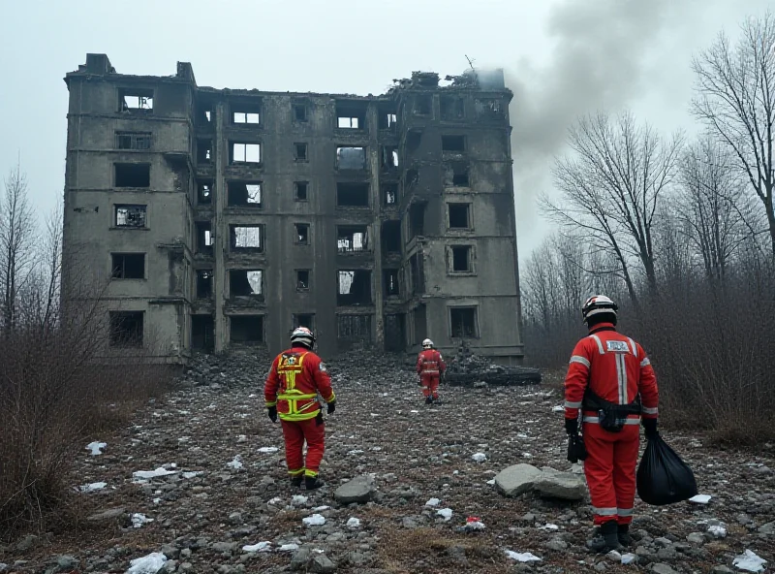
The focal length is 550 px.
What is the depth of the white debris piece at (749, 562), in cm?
432.8
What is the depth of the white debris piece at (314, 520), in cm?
542.2
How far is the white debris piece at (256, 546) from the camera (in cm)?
477.0
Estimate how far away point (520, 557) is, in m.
4.461
